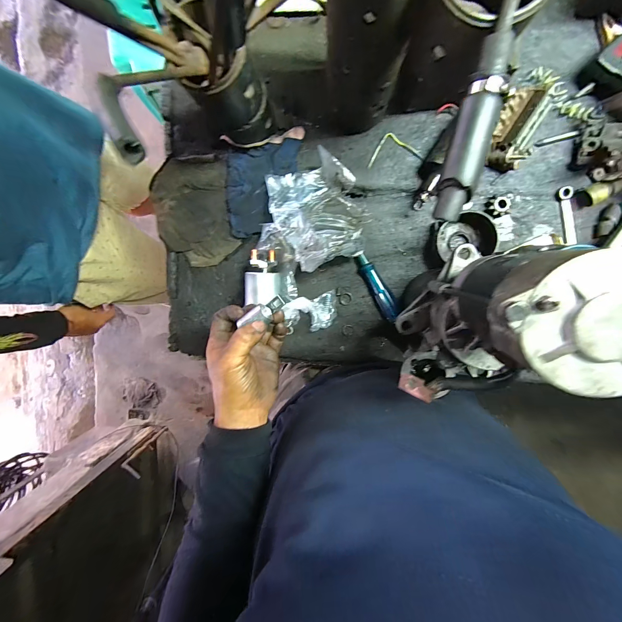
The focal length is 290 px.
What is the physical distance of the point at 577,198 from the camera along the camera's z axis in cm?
42.0

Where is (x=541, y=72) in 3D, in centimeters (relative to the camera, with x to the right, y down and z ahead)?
(32.2, -33.3, 40.1)

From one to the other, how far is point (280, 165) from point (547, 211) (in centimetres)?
40.8

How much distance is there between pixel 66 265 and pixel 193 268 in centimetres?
22.0

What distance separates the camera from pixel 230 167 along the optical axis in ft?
1.477

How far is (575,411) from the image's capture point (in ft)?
4.155

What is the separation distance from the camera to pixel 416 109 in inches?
16.47

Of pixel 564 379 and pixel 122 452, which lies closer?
pixel 564 379

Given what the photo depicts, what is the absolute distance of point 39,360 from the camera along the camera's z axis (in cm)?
175.3

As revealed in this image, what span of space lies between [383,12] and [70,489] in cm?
144.2

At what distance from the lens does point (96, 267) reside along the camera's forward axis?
545 mm

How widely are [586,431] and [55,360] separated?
273.9 centimetres

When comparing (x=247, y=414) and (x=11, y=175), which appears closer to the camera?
(x=247, y=414)

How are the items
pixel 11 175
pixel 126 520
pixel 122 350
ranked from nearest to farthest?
1. pixel 11 175
2. pixel 126 520
3. pixel 122 350

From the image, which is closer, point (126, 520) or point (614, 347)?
point (614, 347)

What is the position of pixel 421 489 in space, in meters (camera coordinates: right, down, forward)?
(0.080, 0.128, 0.207)

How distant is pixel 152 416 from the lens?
142.3 cm

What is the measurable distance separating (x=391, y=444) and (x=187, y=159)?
0.485 metres

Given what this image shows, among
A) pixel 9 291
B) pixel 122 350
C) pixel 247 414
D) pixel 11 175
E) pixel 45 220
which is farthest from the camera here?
pixel 122 350

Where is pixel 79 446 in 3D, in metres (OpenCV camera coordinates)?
(-1.053, 0.618, 1.308)

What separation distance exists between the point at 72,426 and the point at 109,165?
177.2 centimetres

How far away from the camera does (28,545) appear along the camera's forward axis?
32.10 inches

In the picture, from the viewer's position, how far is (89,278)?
1.776 ft
